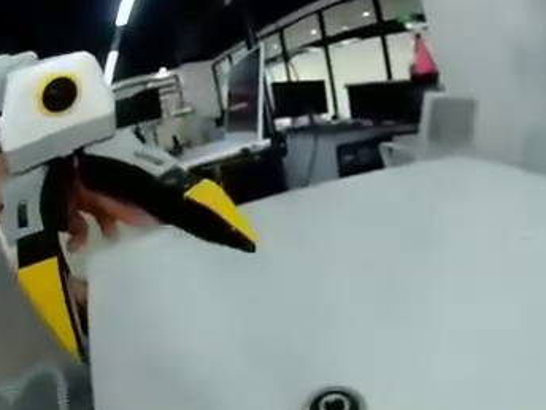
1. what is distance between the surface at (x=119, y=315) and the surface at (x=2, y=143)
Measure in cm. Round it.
approx 26 cm
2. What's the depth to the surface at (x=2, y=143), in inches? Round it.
6 in or so.
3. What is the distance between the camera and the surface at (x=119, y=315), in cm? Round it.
Roughly 34 cm.
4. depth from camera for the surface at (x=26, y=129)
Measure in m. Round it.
0.15 m from the camera.
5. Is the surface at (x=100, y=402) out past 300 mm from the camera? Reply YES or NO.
NO
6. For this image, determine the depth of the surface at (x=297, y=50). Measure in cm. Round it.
It's about 426 cm away.
